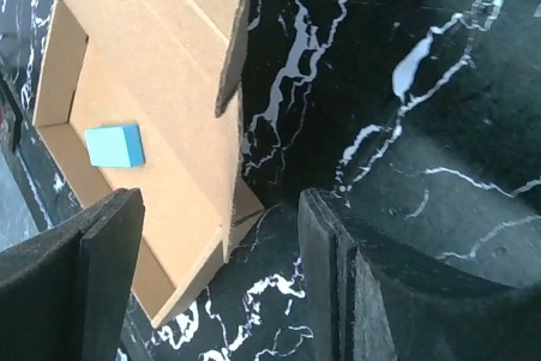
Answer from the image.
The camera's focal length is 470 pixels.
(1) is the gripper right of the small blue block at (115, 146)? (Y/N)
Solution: Y
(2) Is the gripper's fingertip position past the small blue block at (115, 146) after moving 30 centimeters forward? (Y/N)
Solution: Y
